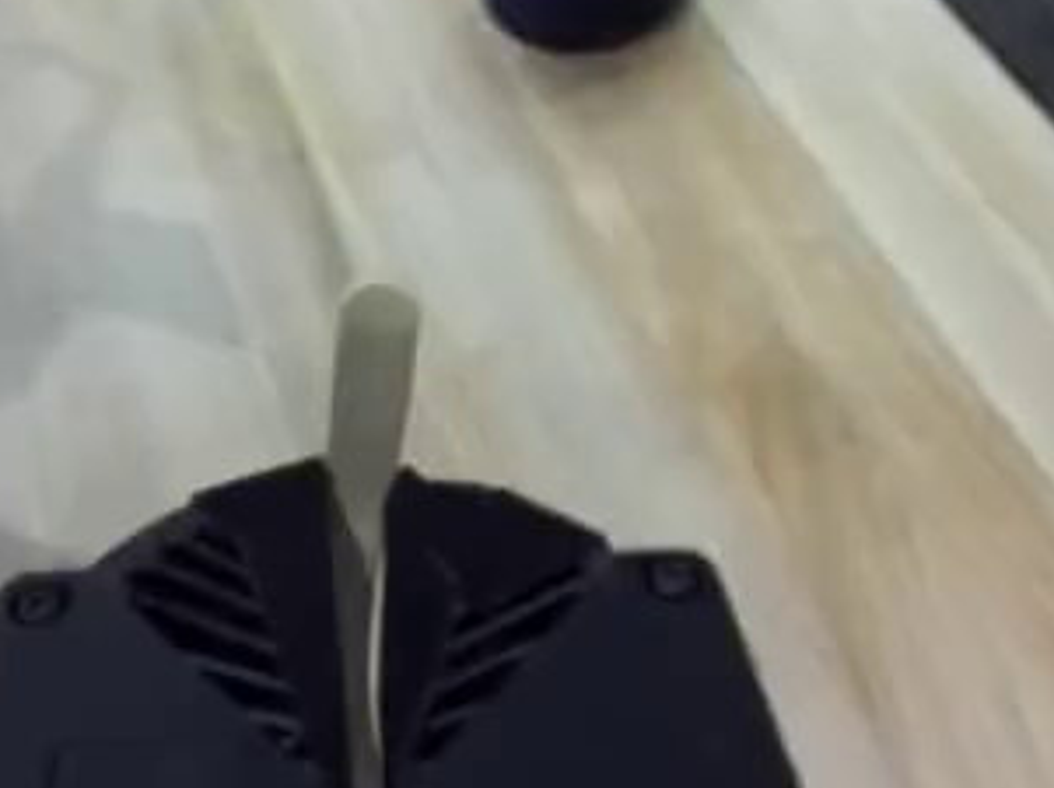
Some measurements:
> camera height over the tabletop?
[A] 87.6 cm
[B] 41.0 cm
B
